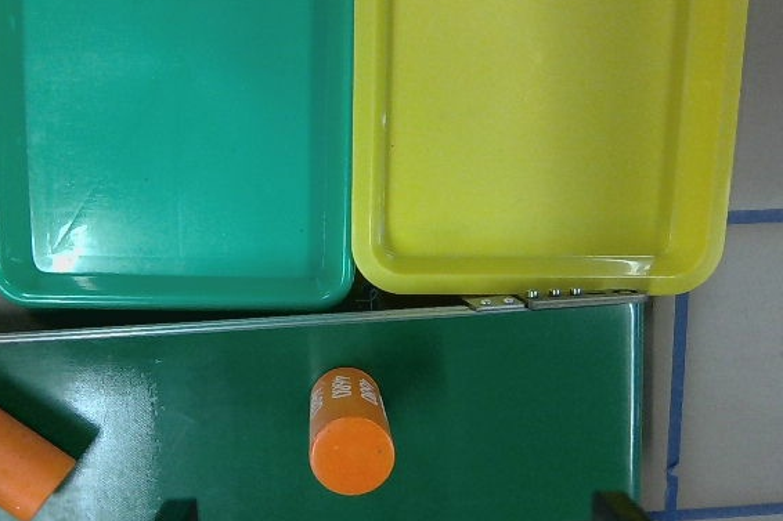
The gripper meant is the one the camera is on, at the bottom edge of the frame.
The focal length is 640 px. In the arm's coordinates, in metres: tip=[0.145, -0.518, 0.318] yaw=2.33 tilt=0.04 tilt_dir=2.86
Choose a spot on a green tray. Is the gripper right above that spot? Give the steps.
Green tray: at (166, 90)
Where the gripper would land: (349, 333)
Error right in the image ~ -0.122 m
Error up in the image ~ 0.165 m
Image right, in the arm's axes = (cos(yaw), sin(yaw)) = (cos(2.33), sin(2.33)) = (-0.688, 0.725)
Image up, in the arm's axes = (-sin(yaw), cos(yaw)) = (-0.725, -0.688)
Move = error right * image right + error up * image up = -0.122 * (-0.688, 0.725) + 0.165 * (-0.725, -0.688) = (-0.036, -0.202) m
Goal = tip + move = (0.145, -0.518) + (-0.036, -0.202) = (0.109, -0.720) m
Length of the move = sqrt((-0.036)**2 + (-0.202)**2) = 0.205 m
Lined up (within 0.02 m)? 0.205 >= 0.02, so no
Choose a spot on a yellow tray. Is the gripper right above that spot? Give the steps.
Yellow tray: at (544, 125)
Where the gripper would land: (349, 333)
Error right in the image ~ 0.146 m
Error up in the image ~ 0.137 m
Image right, in the arm's axes = (cos(yaw), sin(yaw)) = (cos(2.33), sin(2.33)) = (-0.688, 0.725)
Image up, in the arm's axes = (-sin(yaw), cos(yaw)) = (-0.725, -0.688)
Move = error right * image right + error up * image up = 0.146 * (-0.688, 0.725) + 0.137 * (-0.725, -0.688) = (-0.200, 0.012) m
Goal = tip + move = (0.145, -0.518) + (-0.200, 0.012) = (-0.055, -0.506) m
Length of the move = sqrt((-0.200)**2 + 0.012**2) = 0.200 m
Lined up (within 0.02 m)? 0.200 >= 0.02, so no
